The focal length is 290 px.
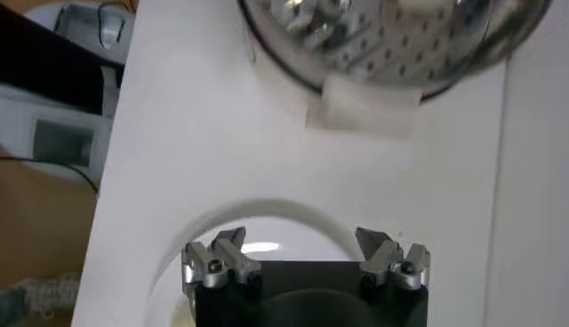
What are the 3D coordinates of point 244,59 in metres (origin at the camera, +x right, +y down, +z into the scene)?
(-0.065, -0.161, 0.442)

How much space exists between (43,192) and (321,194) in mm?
1171

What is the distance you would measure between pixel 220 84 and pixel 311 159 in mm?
177

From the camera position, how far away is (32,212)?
42.59 inches

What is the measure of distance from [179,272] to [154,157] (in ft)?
0.542

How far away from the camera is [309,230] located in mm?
410

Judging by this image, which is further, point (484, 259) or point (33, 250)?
point (33, 250)

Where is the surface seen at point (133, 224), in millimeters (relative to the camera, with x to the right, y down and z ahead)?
(-218, 84, 410)

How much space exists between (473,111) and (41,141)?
113.7cm

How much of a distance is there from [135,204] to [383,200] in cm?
36.6

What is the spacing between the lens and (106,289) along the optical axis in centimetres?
40.1

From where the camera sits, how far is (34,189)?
1086 mm

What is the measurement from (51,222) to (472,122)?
4.500 feet

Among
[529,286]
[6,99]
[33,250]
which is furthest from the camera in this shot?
[33,250]

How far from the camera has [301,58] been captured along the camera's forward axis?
250 mm

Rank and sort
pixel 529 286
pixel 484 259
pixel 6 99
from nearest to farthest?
pixel 529 286, pixel 484 259, pixel 6 99

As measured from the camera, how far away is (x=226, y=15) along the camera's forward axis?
0.444 metres

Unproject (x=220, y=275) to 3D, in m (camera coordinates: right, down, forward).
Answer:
(-0.033, 0.054, 0.143)

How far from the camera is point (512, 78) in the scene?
1.558ft

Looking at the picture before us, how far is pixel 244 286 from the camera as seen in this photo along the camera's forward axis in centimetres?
14.4

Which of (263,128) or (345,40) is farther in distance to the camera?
(263,128)

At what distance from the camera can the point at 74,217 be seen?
1093 millimetres

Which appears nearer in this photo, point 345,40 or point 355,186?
point 345,40
